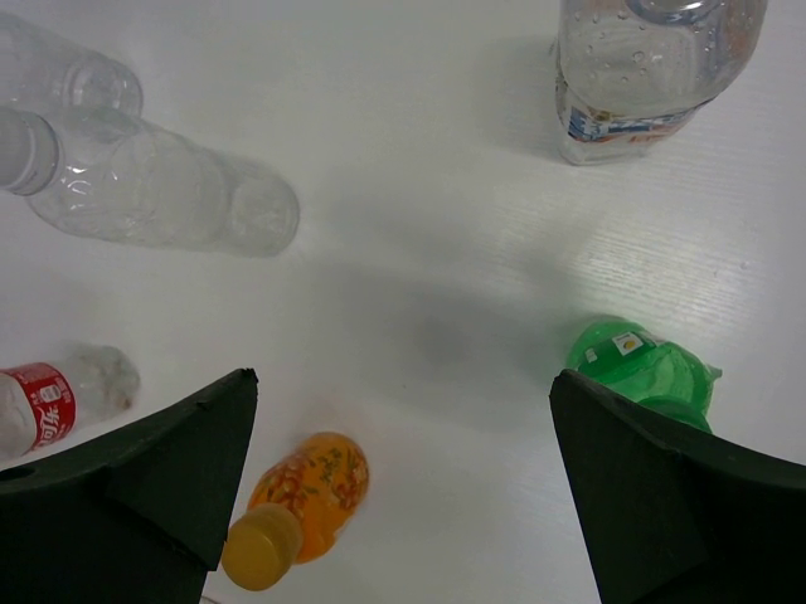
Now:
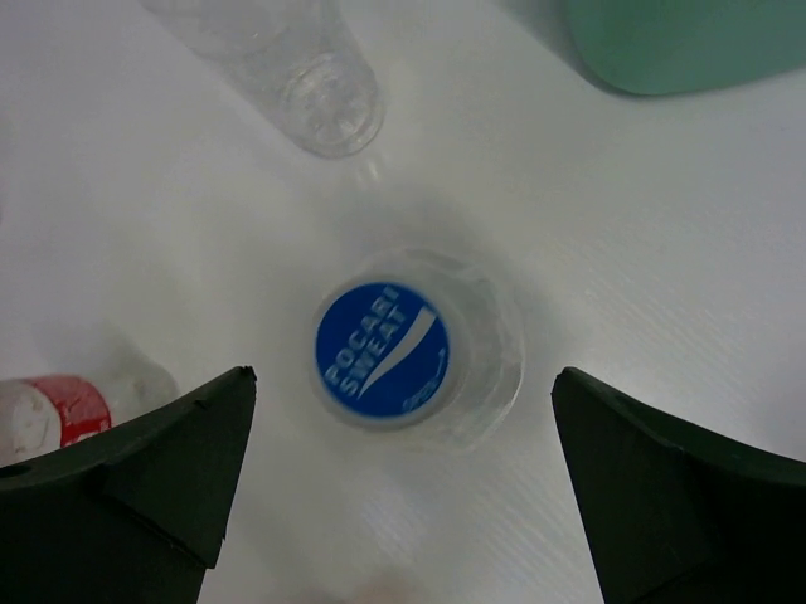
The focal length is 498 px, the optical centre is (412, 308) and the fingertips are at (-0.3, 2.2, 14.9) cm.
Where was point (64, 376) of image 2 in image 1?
[33, 365]
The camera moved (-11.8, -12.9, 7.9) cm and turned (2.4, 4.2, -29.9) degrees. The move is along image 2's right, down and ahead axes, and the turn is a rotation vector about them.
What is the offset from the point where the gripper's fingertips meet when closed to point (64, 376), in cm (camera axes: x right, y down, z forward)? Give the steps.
In image 1: (33, 365)
Lens distortion: small
Without the rotation = (33, 365) rotated by (-2.4, -4.2, 29.9) degrees = (-7, 171)
Disparity in y = 171 - 376 = -205 px
Pixels from centre = 171 - 308 = -137 px
Depth = (focal length * move down - pixels from centre * move ahead) / disparity = (498 * (-12.9) - (-137) * 7.9) / (-205) = (-6424.2 - (-1082.3)) / (-205) = -5341.9 / (-205) = 26.1 cm
Right of the camera ~ -18.5 cm
Down from the camera ~ 3.6 cm
Offset = (right, down, depth) - fingertips = (-18.5, 3.6, 26.1) - (-0.3, 2.2, 14.9) = (-18.2, 1.4, 11.2) cm
Is that point where the fingertips would close? no
